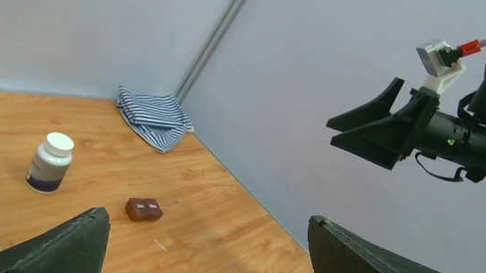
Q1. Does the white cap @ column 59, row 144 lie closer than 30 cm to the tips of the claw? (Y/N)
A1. N.

